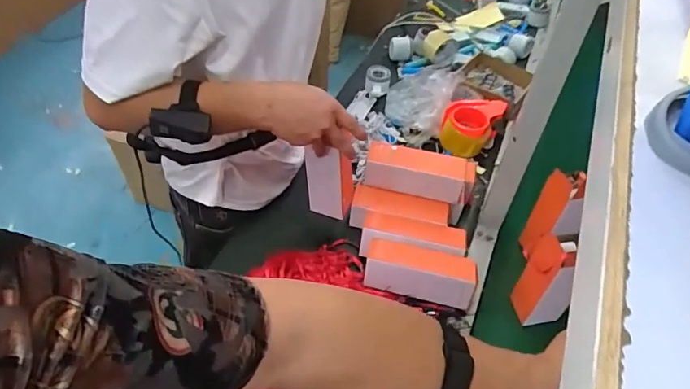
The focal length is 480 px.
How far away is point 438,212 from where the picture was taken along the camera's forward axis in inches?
34.22

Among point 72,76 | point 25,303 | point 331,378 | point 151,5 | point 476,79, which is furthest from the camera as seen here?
point 72,76

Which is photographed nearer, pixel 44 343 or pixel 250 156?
pixel 44 343

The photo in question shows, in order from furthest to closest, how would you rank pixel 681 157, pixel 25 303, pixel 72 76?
pixel 72 76 → pixel 681 157 → pixel 25 303

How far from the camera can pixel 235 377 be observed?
308 millimetres

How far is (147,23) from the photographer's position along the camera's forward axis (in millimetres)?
542

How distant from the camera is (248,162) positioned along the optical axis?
2.732 ft

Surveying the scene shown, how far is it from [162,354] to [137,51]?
399 millimetres

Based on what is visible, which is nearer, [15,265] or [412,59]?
[15,265]

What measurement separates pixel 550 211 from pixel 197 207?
1.929 ft

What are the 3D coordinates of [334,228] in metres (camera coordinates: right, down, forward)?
(-0.020, 0.063, 0.896)

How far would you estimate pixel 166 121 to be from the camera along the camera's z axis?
1.839ft

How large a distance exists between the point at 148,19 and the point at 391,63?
31.20 inches

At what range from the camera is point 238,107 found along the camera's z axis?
1.961ft

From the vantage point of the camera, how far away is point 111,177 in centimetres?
210.4

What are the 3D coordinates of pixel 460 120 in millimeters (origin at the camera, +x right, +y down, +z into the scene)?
(243, -154, 1008)

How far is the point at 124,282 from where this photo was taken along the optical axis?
10.96 inches

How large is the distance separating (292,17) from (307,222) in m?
0.362

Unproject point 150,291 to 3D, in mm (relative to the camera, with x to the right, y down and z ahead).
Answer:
(-116, 58, 286)

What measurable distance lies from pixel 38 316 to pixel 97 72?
1.429ft

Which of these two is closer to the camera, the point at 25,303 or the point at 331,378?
the point at 25,303

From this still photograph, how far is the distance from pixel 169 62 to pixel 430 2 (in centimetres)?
104.5

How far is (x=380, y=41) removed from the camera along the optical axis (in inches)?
49.98
